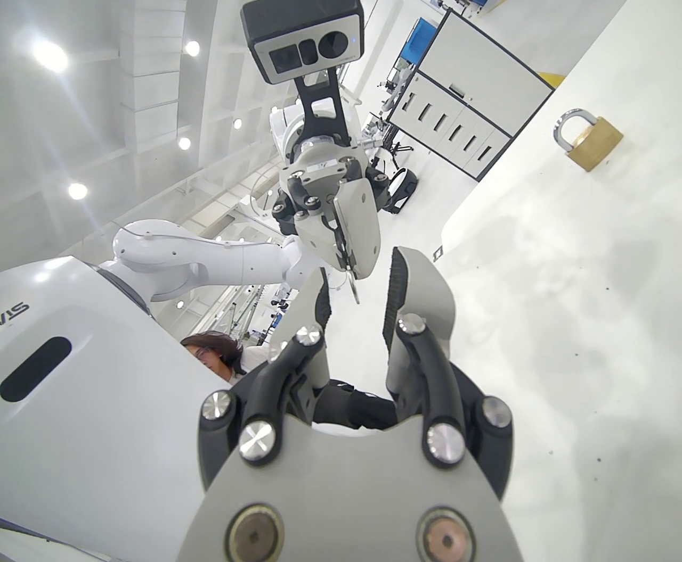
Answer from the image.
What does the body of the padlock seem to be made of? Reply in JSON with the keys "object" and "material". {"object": "padlock body", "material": "brass"}
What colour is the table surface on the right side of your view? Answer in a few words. White with greyish patches
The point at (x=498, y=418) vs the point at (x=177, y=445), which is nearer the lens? The point at (x=498, y=418), by the look of it.
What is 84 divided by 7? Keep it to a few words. 12
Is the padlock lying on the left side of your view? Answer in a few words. No, it's on the right
